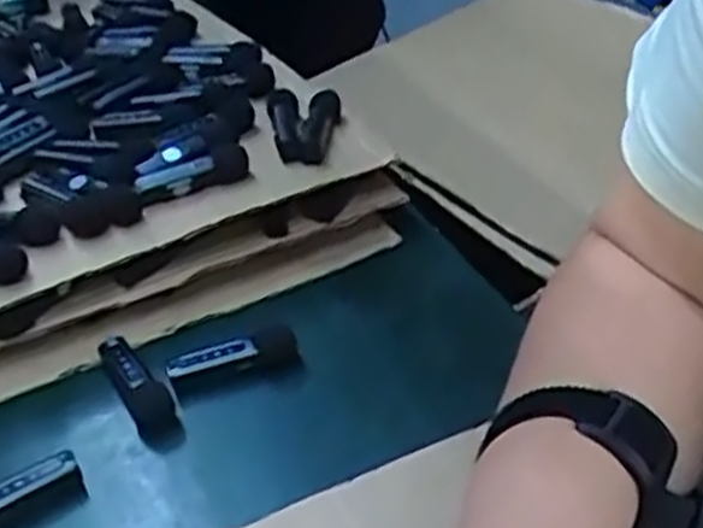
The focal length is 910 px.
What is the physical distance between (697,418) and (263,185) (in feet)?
0.832

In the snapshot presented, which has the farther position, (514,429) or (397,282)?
(397,282)

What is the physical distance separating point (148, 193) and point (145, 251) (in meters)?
0.039

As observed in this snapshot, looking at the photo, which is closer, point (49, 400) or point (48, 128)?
point (49, 400)

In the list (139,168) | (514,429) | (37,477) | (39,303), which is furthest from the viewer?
(139,168)

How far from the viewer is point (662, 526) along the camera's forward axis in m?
0.305

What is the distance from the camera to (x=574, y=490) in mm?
273

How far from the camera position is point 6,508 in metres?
0.382

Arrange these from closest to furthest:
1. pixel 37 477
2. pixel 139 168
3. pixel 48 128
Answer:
pixel 37 477
pixel 139 168
pixel 48 128

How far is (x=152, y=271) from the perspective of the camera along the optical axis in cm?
46.9

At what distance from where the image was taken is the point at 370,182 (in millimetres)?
517

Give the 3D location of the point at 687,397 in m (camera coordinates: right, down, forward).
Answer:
(0.128, 0.051, 0.350)

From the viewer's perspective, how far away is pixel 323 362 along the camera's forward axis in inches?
18.01

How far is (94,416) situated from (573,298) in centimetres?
23.0

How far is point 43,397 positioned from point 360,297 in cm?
17.2

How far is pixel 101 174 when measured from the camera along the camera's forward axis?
491mm

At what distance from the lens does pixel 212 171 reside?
49.0 cm

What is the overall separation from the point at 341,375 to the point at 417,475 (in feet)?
0.259

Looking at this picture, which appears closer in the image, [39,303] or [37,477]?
[37,477]

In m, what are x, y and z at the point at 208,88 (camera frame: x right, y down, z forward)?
(-0.088, -0.109, 0.559)

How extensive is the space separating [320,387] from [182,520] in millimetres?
101

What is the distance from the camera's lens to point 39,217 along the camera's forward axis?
473 mm

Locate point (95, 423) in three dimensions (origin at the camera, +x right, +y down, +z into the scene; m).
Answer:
(-0.122, 0.076, 0.430)
